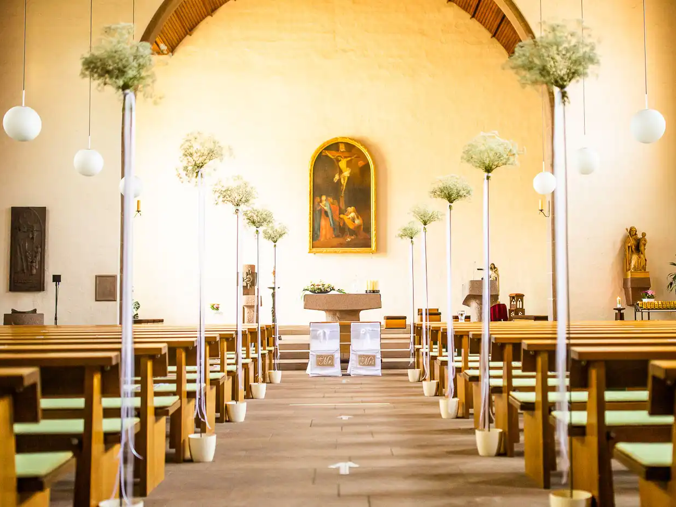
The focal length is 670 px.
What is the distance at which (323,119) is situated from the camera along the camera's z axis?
1293 centimetres

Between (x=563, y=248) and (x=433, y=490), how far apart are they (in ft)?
4.17

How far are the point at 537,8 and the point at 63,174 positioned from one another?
7432 mm

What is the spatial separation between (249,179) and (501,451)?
9.64 meters

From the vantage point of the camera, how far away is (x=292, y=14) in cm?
1316

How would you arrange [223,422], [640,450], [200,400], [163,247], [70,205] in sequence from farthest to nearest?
[163,247] → [70,205] → [223,422] → [200,400] → [640,450]

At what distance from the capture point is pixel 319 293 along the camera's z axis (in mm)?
9513

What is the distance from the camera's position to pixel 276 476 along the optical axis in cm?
341

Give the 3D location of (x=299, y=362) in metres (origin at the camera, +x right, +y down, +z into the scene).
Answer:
(-0.55, 1.54, 9.55)

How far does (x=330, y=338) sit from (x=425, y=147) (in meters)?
5.68

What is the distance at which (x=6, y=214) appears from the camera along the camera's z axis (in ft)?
32.7

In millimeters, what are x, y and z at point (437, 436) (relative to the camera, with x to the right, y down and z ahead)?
(658, 1216, 4485)

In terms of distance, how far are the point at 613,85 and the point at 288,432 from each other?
26.7 feet

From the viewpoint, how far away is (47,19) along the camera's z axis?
1017 cm

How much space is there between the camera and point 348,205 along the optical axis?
12.7 meters

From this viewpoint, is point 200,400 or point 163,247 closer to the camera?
point 200,400

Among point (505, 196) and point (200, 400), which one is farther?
point (505, 196)

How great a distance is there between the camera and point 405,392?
6790 millimetres

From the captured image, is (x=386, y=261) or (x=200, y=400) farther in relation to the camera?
(x=386, y=261)

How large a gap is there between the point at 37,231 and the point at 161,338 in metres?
6.88

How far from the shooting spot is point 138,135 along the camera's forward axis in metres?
12.8

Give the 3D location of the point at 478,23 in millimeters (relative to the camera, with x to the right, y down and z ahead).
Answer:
(2719, -4461, 13089)

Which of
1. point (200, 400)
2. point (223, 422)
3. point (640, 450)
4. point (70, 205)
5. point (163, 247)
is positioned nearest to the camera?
point (640, 450)
